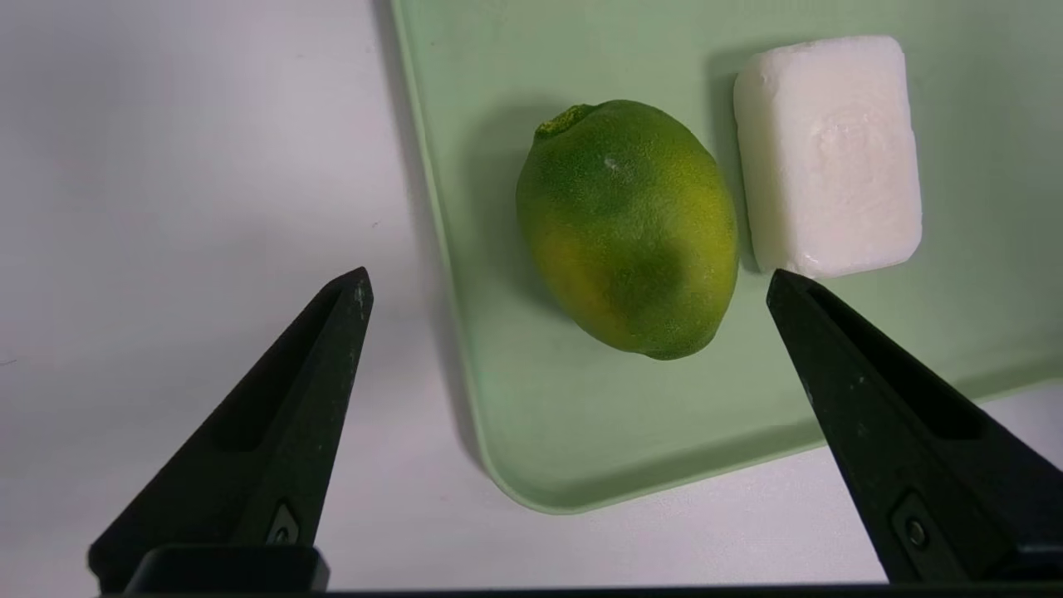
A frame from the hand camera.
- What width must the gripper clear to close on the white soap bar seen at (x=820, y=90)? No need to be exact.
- 6 cm.
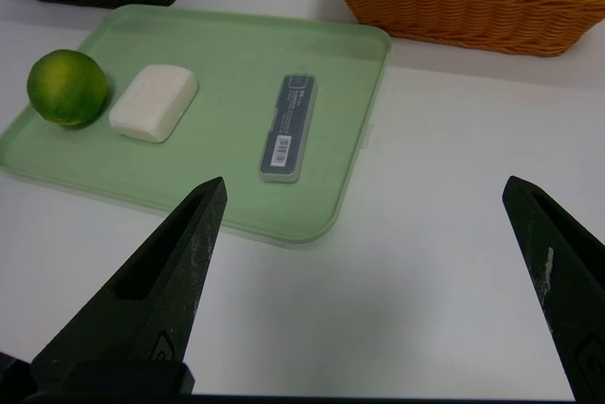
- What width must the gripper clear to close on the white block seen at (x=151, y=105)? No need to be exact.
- 6 cm.
